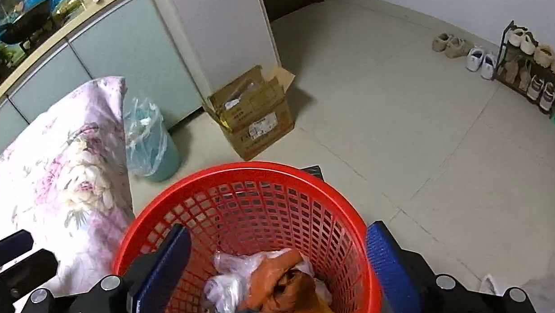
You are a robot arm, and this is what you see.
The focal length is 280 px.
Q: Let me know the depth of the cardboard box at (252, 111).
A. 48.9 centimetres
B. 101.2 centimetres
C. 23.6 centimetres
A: B
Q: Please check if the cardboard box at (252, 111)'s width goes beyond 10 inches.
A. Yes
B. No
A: A
